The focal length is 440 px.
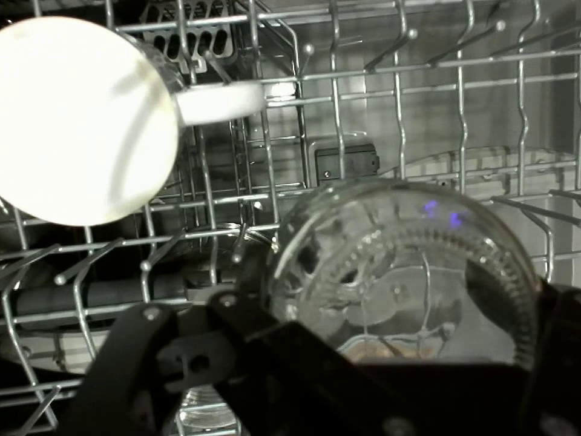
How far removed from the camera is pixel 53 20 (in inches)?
6.39

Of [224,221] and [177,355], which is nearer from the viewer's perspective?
[177,355]

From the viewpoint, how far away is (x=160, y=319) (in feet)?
0.351

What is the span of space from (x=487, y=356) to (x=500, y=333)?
0.033 feet

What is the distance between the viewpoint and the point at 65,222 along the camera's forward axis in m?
0.185

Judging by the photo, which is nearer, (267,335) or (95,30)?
(267,335)

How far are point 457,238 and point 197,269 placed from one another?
182 millimetres

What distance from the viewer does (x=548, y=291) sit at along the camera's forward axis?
12.7cm

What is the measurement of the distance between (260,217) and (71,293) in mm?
128

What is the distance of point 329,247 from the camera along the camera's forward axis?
0.142m

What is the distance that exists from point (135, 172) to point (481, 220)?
0.434 ft

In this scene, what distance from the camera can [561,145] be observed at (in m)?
0.666

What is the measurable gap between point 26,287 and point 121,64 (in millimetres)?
178

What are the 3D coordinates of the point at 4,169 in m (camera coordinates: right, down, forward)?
(-0.112, -0.019, 0.174)

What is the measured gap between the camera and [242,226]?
11.43 inches

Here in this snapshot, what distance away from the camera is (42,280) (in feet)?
0.927

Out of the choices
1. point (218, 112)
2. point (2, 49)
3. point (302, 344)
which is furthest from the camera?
point (218, 112)

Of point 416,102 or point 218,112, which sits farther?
point 416,102

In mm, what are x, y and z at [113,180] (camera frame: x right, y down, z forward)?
(-73, -16, 182)

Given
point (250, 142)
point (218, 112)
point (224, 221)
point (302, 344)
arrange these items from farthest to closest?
point (250, 142) → point (224, 221) → point (218, 112) → point (302, 344)

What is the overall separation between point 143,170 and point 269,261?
0.073 m

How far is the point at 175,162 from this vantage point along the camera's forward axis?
0.187m

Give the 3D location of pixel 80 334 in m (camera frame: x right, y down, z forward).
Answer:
(-0.153, 0.085, 0.324)
